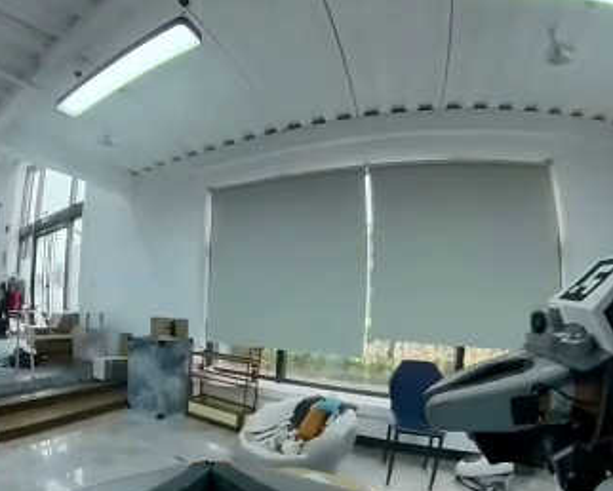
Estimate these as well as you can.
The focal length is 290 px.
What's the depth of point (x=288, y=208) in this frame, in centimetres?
315.1 centimetres
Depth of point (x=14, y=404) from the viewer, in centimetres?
137.9 centimetres
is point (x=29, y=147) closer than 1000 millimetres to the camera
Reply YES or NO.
NO
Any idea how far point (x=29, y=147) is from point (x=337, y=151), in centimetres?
308.7 centimetres
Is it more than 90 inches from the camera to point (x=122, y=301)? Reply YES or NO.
YES
